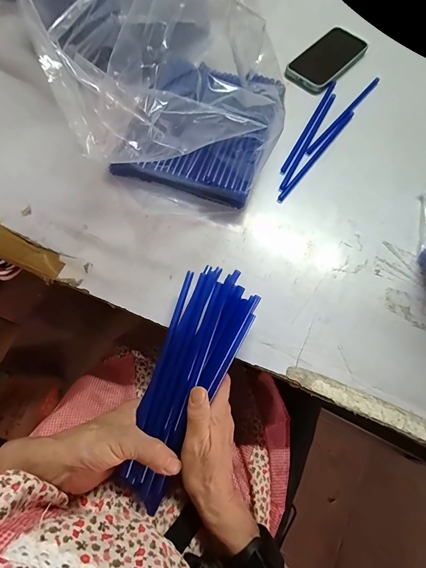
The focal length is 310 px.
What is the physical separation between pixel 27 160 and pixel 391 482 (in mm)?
1304

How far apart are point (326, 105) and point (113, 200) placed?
0.39 meters

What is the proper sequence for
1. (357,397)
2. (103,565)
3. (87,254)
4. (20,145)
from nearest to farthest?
1. (103,565)
2. (357,397)
3. (87,254)
4. (20,145)

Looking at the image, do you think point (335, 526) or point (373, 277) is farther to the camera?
point (335, 526)

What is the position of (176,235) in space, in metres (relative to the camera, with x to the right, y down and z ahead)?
(-0.050, -0.066, 0.426)

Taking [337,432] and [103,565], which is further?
[337,432]

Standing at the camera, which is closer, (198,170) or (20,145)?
(198,170)

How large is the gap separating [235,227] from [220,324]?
0.16 metres

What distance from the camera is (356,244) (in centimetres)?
43.3

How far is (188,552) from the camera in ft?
0.96

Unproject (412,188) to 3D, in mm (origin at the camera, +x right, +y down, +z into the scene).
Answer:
(302, -145, 469)

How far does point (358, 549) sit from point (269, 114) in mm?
1226

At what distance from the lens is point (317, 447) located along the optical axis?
3.497 ft

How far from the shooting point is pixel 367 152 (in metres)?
0.50

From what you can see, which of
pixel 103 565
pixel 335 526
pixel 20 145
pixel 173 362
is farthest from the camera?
pixel 335 526

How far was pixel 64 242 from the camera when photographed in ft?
1.36

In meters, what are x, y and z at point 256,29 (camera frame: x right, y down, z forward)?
(0.052, -0.304, 0.370)

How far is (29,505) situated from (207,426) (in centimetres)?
15.4

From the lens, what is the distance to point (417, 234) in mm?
440

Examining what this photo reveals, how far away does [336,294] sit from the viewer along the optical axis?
1.328 ft

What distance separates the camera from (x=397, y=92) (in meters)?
0.54

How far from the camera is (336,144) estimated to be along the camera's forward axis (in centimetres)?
49.6

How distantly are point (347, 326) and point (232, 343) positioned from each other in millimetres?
162
